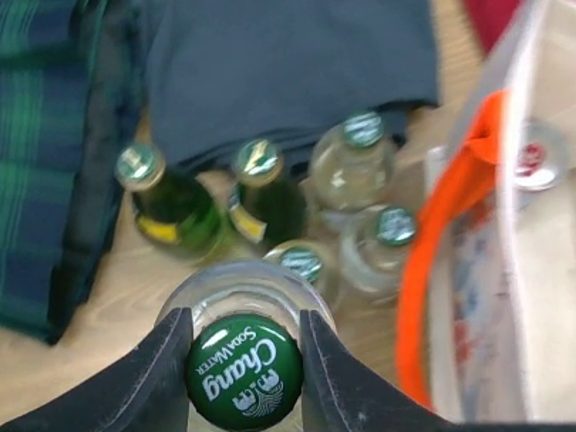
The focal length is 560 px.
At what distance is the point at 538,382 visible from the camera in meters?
0.477

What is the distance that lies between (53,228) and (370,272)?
0.913 ft

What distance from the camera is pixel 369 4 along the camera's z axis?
0.548m

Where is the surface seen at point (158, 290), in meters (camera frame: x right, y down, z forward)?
(-0.120, 0.070, 0.510)

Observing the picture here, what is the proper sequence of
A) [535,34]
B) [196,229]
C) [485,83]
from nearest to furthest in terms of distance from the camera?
[535,34]
[485,83]
[196,229]

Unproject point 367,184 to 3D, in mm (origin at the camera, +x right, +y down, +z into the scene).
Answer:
(57, -23, 406)

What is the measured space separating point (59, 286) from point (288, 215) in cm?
22.2

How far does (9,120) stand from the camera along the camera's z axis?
515 millimetres

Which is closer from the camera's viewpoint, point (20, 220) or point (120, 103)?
point (20, 220)

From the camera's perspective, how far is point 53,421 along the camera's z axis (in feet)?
0.232

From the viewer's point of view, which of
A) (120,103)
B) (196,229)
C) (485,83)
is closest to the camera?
(485,83)

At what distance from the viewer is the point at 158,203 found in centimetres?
38.5

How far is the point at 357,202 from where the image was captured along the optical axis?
420 mm

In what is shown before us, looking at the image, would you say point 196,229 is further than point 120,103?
No

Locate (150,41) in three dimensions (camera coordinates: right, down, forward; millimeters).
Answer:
(-135, -169, 548)

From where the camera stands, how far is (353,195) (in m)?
0.415

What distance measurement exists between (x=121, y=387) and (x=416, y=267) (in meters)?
0.304

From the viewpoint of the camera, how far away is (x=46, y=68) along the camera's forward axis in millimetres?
518

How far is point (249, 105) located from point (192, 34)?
10.1 centimetres

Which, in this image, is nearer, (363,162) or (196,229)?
(363,162)

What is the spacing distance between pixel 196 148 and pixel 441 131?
0.235 m

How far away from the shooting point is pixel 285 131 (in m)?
0.511

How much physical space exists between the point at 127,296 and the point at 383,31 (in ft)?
1.127
